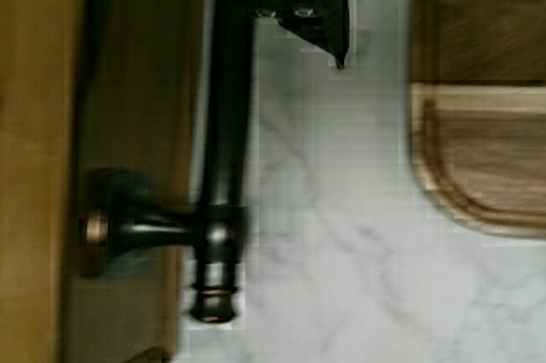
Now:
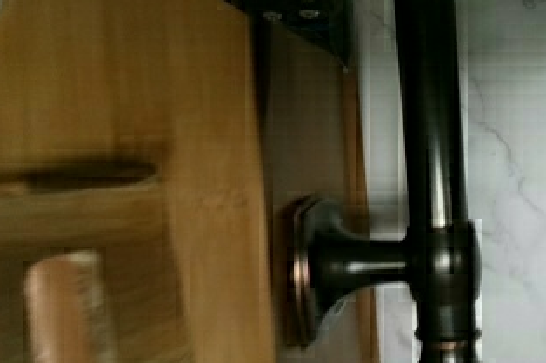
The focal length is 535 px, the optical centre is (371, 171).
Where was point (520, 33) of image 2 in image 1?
[330, 85]
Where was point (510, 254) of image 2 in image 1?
[298, 253]
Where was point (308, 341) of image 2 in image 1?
[93, 275]
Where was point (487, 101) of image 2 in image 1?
[299, 131]
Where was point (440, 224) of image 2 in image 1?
[217, 203]
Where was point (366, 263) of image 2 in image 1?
[159, 225]
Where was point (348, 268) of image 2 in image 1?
[140, 226]
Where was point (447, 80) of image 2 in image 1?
[241, 99]
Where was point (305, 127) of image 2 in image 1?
[131, 117]
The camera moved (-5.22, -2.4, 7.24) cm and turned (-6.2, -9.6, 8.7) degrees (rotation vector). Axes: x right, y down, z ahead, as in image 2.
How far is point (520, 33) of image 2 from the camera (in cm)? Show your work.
Same point in image 1: (330, 85)
Lens distortion: small
With the camera's turn undone = (330, 85) rotated by (6.2, 9.6, -8.7) degrees = (402, 25)
Disparity in x = 402 − 520 = -118 px
Pixels from centre = 402 − 371 = 31 px
Depth = (focal length × move right − pixels from centre × move ahead) / disparity = (535 × (-5.22) − 31 × 7.24) / (-118) = (-2792.7 − 224.44) / (-118) = -3017.14 / (-118) = 25.6 cm
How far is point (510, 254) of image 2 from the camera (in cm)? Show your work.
Same point in image 1: (298, 253)
Lens distortion: small
With the camera's turn undone = (298, 253) rotated by (6.2, 9.6, -8.7) degrees = (397, 197)
Disparity in x = 397 − 510 = -113 px
Pixels from centre = 397 − 371 = 26 px
Depth = (focal length × move right − pixels from centre × move ahead) / disparity = (535 × (-5.22) − 26 × 7.24) / (-113) = (-2792.7 − 188.24) / (-113) = -2980.94 / (-113) = 26.4 cm
